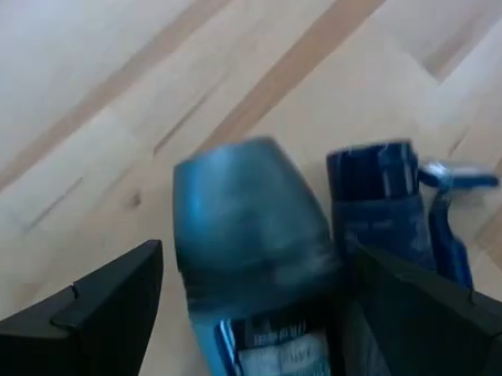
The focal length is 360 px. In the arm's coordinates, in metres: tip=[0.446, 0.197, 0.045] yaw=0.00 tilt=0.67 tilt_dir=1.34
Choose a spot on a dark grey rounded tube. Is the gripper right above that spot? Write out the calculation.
Dark grey rounded tube: at (251, 260)
Going straight down, the gripper lands at: (259, 264)
Error right in the picture ~ -0.006 m
Error up in the picture ~ -0.001 m
Picture right, in the arm's axes = (cos(yaw), sin(yaw)) = (cos(0.00), sin(0.00)) = (1.000, 0.000)
Picture up, in the arm's axes = (-sin(yaw), cos(yaw)) = (0.000, 1.000)
Move = error right * picture right + error up * picture up = -0.006 * (1.000, 0.000) + (-0.001) * (0.000, 1.000) = (-0.006, -0.001) m
Goal = tip + move = (0.446, 0.197) + (-0.006, -0.001) = (0.440, 0.196) m
Length of the move = sqrt((-0.006)**2 + (-0.001)**2) = 0.006 m
Lined up (within 0.02 m)? 0.006 < 0.02, so yes
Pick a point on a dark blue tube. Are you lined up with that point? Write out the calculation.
Dark blue tube: at (374, 205)
Going straight down, the gripper lands at: (259, 264)
Error right in the picture ~ 0.036 m
Error up in the picture ~ 0.018 m
Picture right, in the arm's axes = (cos(yaw), sin(yaw)) = (cos(0.00), sin(0.00)) = (1.000, 0.000)
Picture up, in the arm's axes = (-sin(yaw), cos(yaw)) = (0.000, 1.000)
Move = error right * picture right + error up * picture up = 0.036 * (1.000, 0.000) + 0.018 * (0.000, 1.000) = (0.036, 0.018) m
Goal = tip + move = (0.446, 0.197) + (0.036, 0.018) = (0.482, 0.215) m
Length of the move = sqrt(0.036**2 + 0.018**2) = 0.040 m
Lined up (within 0.02 m)? 0.040 >= 0.02, so no
